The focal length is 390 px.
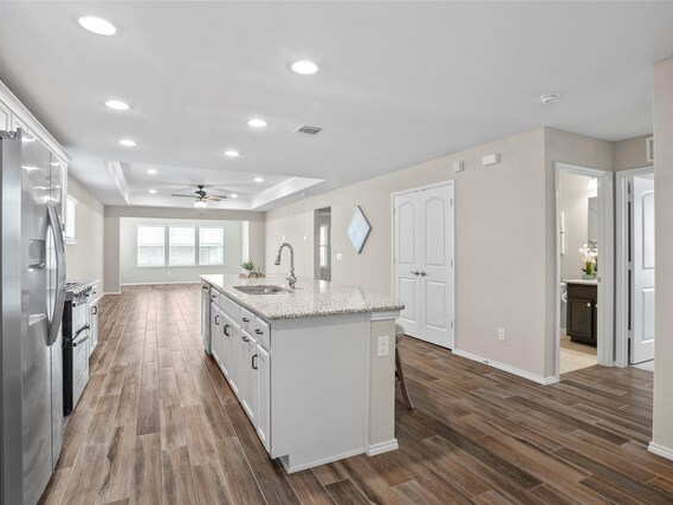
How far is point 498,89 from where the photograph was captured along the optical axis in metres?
2.73

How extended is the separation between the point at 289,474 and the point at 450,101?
9.00 feet

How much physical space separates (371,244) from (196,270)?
9693 millimetres

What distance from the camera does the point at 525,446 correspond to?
7.91ft

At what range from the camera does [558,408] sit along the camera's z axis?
117 inches

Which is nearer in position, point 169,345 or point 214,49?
point 214,49

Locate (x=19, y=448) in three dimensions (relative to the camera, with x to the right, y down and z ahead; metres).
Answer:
(-1.28, 0.79, 1.64)

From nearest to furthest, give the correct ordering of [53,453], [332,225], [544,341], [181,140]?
[53,453] → [544,341] → [181,140] → [332,225]

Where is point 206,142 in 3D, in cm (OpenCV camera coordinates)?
(-139, -118, 426)

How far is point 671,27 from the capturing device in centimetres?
195

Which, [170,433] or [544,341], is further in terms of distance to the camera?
[544,341]

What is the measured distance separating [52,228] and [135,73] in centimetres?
119

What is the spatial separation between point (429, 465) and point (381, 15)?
240cm

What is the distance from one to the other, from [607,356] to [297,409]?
141 inches

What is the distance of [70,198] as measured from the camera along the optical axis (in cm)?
602

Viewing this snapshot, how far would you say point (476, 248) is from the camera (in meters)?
4.25

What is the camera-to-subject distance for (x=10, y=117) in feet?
9.09

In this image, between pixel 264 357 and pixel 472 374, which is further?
pixel 472 374

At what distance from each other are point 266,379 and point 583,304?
4312 mm

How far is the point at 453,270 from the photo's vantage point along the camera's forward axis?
4556 mm

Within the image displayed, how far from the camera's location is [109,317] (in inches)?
281

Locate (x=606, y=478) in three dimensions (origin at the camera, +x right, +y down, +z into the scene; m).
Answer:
(1.46, 1.22, 2.07)

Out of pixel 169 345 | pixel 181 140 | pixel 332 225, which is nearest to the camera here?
pixel 181 140
